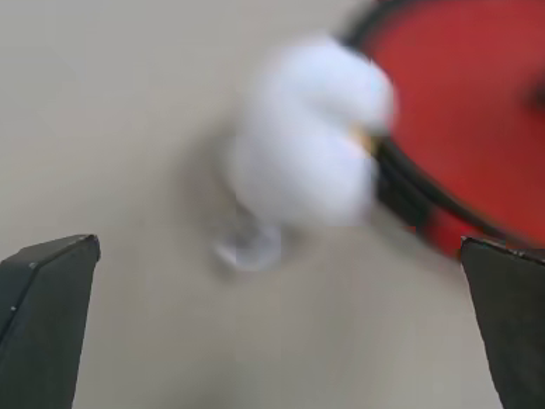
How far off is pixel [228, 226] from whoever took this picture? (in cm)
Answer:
19.2 cm
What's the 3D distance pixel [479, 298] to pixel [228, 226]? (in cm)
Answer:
10.6 cm
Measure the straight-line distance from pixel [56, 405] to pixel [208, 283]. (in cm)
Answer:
9.8 cm
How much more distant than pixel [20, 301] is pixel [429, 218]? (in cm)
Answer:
12.3 cm
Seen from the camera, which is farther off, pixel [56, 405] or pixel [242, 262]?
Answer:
Pixel [242, 262]
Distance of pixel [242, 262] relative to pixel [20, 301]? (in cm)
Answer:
11.7 cm
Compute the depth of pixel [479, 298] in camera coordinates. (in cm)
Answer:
10.0 cm
